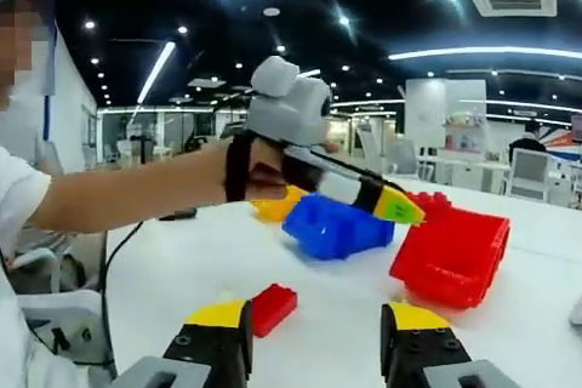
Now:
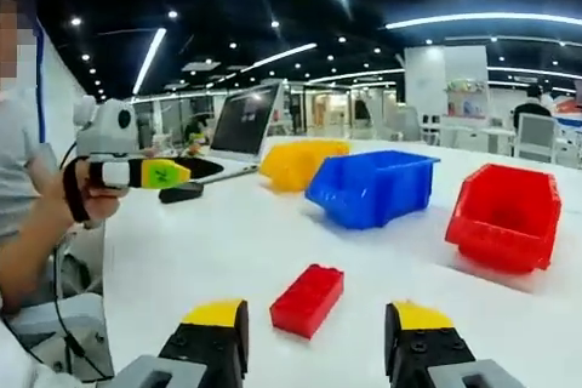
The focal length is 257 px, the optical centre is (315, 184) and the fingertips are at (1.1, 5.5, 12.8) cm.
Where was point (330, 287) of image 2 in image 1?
[283, 303]
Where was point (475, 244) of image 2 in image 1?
[417, 281]
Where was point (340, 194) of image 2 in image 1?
[309, 228]
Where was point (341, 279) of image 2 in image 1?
[294, 298]
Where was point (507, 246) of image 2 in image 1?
[446, 285]
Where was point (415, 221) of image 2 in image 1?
[375, 255]
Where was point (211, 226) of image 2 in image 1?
[201, 244]
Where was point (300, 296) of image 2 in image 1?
[259, 307]
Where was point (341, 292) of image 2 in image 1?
[294, 308]
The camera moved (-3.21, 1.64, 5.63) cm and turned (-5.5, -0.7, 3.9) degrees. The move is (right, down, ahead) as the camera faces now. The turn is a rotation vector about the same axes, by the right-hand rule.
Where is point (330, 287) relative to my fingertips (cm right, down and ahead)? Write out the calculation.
Same point in image 1: (283, 303)
Lens distortion: too large to triangulate
Depth by eye ≈ 18.0 cm
Right of the camera ≈ 1.1 cm
Down from the camera ≈ 7.7 cm
Offset = (right, down, depth) - fingertips = (1.1, 7.7, 18.0) - (1.1, 5.5, 12.8) = (0.0, 2.2, 5.2) cm
If I closed now, would that point be between the fingertips? no
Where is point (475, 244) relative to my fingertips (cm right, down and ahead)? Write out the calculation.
Same point in image 1: (417, 281)
Lens distortion: too large to triangulate
Depth by eye ≈ 20.7 cm
Right of the camera ≈ 15.4 cm
Down from the camera ≈ 5.8 cm
Offset = (right, down, depth) - fingertips = (15.4, 5.8, 20.7) - (1.1, 5.5, 12.8) = (14.3, 0.3, 7.9) cm
If I closed now, would that point be between the fingertips? no
